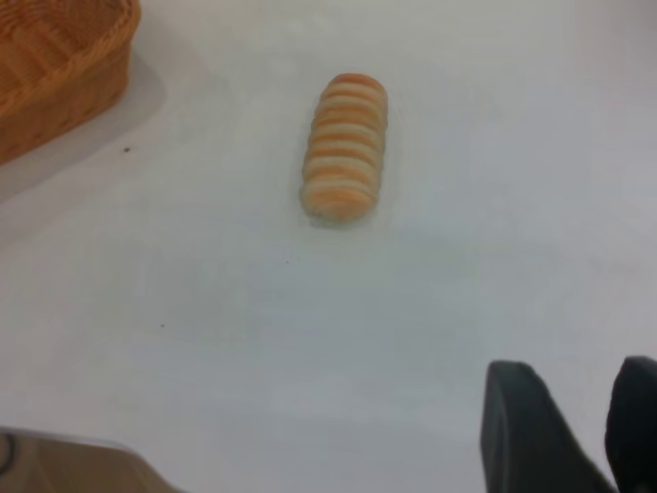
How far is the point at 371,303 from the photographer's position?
18.27 inches

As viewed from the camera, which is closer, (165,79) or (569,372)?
(569,372)

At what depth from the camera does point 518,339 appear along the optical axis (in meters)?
0.453

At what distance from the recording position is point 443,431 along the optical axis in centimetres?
41.9

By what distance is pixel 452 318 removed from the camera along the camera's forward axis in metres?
0.460

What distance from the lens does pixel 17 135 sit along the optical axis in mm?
475

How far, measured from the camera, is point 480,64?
23.09 inches

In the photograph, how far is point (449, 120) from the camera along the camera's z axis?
55.0 cm

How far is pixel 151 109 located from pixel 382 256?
242 mm

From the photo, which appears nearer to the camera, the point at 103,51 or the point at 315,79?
the point at 103,51

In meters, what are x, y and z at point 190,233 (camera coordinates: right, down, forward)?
(-0.103, -0.014, 0.487)

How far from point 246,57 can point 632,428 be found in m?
0.526

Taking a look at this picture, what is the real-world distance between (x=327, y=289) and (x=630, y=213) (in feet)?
0.834

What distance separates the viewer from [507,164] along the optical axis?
52.9 cm

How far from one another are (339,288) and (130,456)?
18.3 cm

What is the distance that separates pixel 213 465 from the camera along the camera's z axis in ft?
1.324

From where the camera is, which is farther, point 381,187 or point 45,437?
point 381,187

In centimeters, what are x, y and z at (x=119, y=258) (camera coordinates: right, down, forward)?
(-15.4, 0.5, 47.6)

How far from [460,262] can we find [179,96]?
28.5cm

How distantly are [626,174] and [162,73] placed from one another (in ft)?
1.353

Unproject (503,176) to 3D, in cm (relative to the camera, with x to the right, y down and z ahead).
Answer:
(15.1, -6.3, 52.3)
